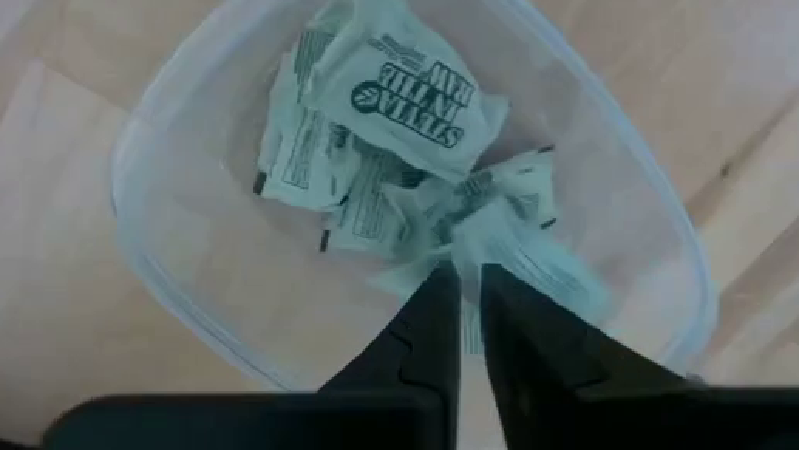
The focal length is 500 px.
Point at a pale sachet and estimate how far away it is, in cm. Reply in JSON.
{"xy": [391, 87], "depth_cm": 11.8}
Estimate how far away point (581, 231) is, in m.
0.17
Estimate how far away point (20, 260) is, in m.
0.13
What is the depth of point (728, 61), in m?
0.15
